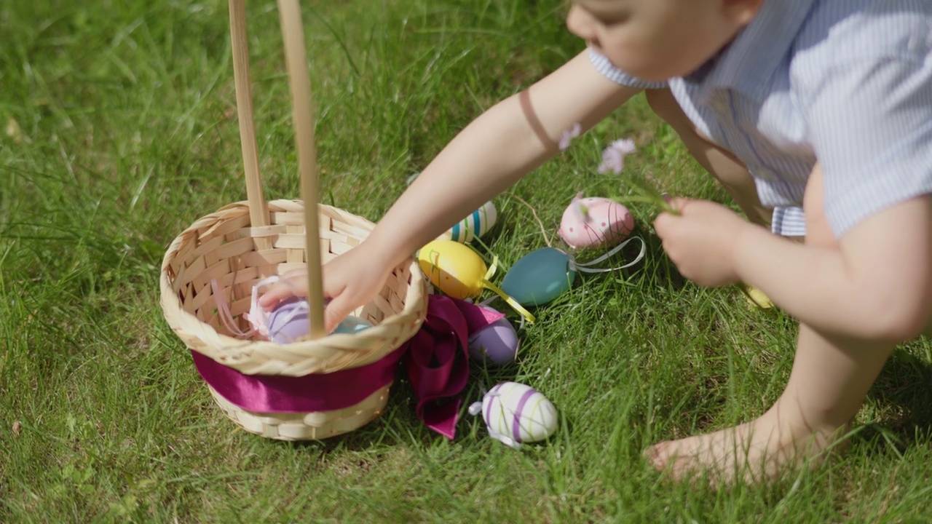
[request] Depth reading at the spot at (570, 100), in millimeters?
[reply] around 955 mm
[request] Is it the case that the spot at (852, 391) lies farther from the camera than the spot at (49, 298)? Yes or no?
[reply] no
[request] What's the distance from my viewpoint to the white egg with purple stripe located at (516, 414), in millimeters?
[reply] around 939 mm
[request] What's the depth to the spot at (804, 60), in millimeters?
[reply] around 818 mm
